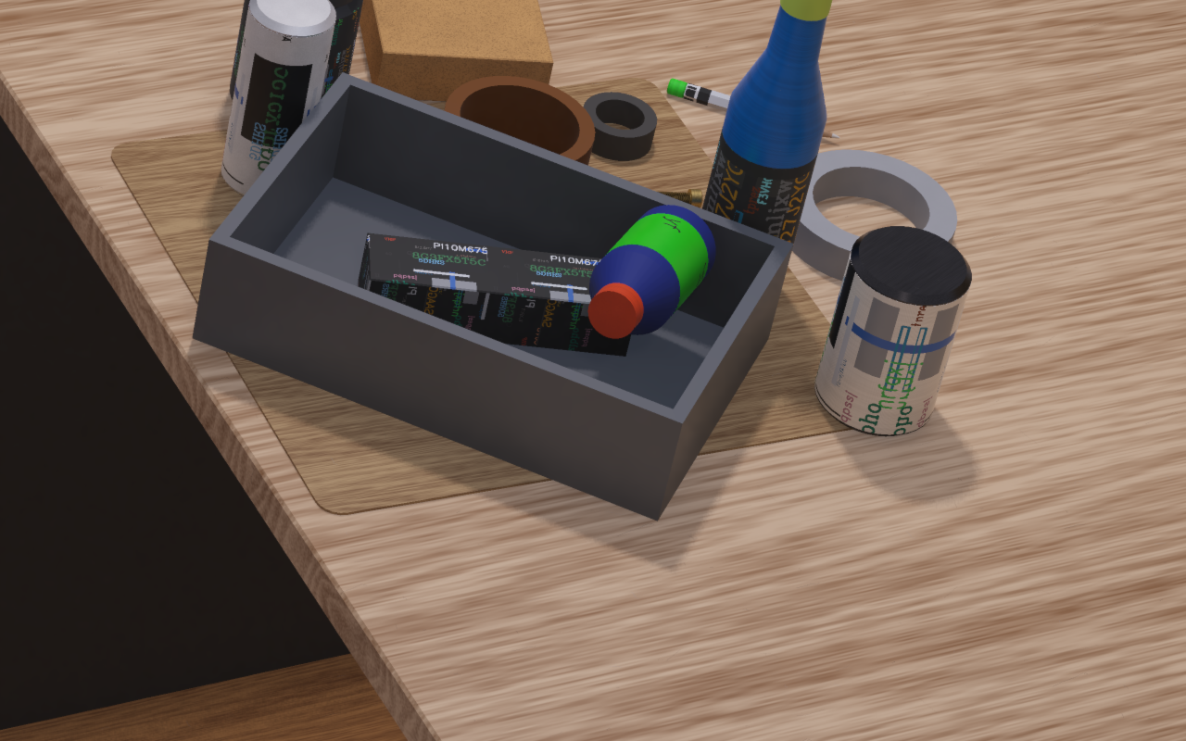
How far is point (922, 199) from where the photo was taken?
3.09m

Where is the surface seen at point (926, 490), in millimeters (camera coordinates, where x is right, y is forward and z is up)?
(199, 2899, -72)

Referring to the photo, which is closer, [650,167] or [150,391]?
[650,167]

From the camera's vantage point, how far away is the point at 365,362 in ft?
9.32

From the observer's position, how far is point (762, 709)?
272.1 cm

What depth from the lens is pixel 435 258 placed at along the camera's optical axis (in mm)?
2914

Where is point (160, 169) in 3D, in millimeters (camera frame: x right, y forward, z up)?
(-267, 3002, 125)

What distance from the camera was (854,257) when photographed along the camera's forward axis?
2881mm

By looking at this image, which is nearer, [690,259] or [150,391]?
[690,259]

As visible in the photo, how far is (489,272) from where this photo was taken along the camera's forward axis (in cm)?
291.4

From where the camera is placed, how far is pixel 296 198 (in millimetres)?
2955

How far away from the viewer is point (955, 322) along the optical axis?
289.0cm

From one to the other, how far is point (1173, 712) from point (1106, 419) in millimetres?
262

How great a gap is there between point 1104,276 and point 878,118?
197mm

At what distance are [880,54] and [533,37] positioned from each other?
264 millimetres

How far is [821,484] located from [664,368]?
0.13m

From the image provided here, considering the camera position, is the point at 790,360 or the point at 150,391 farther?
the point at 150,391
